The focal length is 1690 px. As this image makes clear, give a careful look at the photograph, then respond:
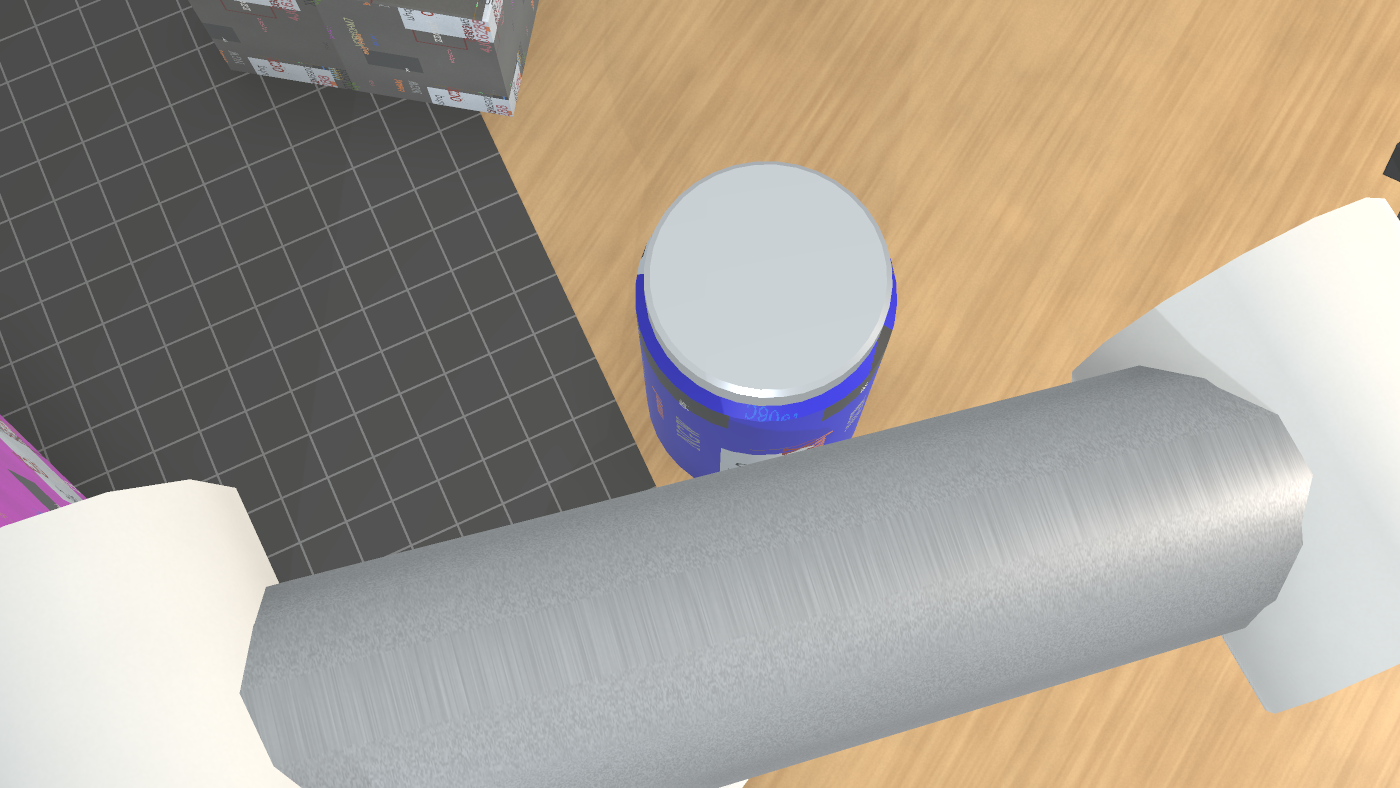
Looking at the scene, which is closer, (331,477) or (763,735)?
(763,735)

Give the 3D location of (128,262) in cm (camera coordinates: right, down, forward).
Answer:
(-24.1, -5.5, 71.2)

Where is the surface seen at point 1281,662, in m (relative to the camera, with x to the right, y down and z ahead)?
(0.116, 0.054, 0.338)

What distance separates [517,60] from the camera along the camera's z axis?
71.5 cm

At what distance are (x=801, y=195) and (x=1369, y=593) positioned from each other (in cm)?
27.3

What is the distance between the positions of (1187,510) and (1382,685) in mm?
402

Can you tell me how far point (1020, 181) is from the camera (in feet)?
2.365

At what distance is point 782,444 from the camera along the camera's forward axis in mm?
593

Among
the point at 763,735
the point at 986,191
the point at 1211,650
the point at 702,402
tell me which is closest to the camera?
the point at 763,735

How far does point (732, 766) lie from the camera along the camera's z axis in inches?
12.08

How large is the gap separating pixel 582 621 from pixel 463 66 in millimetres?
436

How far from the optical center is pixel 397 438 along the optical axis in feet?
2.271

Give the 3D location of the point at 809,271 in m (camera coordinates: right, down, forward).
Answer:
(0.036, -0.040, 0.549)

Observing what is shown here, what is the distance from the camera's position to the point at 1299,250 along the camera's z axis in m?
0.333

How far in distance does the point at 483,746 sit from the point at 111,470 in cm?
45.3

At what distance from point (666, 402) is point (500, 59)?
173mm

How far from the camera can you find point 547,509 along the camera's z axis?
2.247 ft

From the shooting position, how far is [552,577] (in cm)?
29.7

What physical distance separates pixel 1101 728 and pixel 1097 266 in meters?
0.192

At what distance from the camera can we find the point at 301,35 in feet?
2.247

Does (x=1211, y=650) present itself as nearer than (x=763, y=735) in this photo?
No

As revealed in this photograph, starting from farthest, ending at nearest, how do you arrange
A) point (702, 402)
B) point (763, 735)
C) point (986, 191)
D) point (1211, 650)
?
point (986, 191), point (1211, 650), point (702, 402), point (763, 735)
